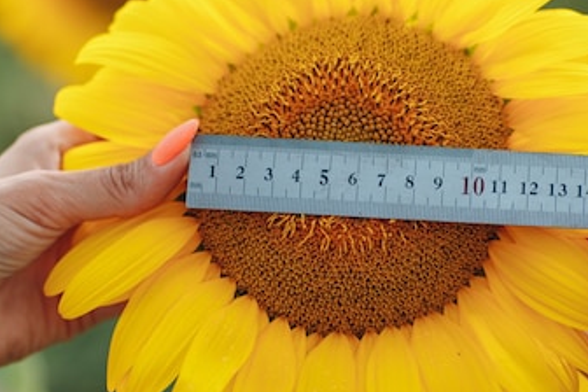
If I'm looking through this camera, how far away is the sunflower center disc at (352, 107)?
667 mm
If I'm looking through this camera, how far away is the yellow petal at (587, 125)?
657 mm
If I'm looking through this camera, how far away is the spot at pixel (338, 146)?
669 mm
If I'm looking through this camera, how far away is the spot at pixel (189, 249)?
671 mm
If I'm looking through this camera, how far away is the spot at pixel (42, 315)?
738 mm
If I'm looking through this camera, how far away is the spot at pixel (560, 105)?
662 mm
